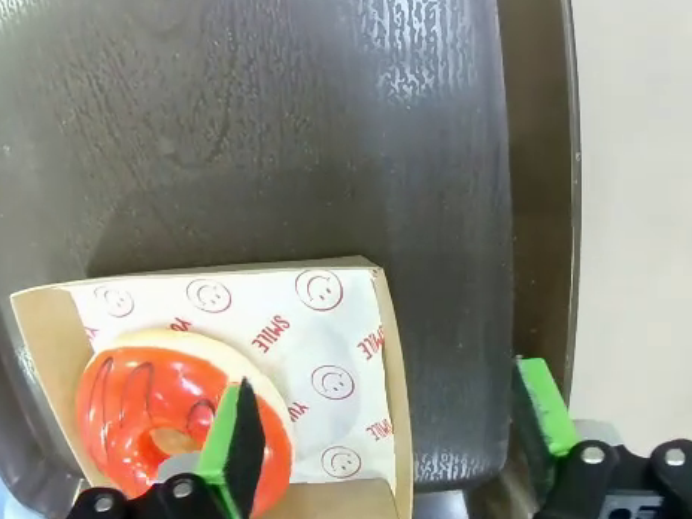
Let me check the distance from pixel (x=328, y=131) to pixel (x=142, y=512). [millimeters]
Close to 133 mm.
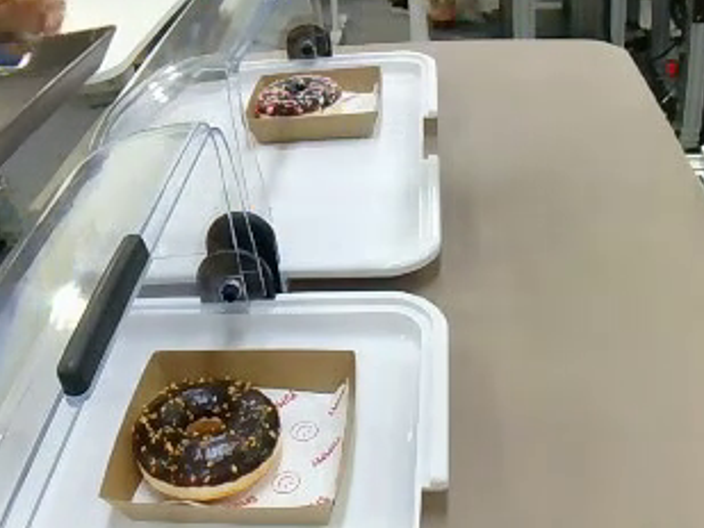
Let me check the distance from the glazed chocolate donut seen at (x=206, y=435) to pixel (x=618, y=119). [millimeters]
Close to 601 mm.
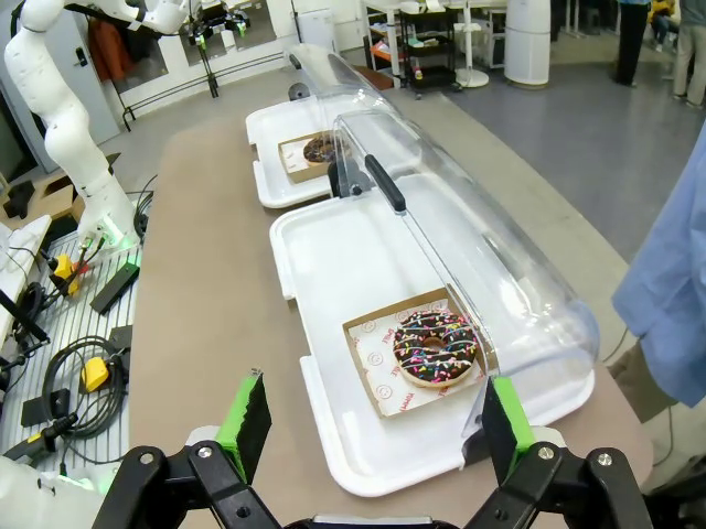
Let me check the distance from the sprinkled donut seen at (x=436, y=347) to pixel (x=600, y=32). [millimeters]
Close to 5777 mm.
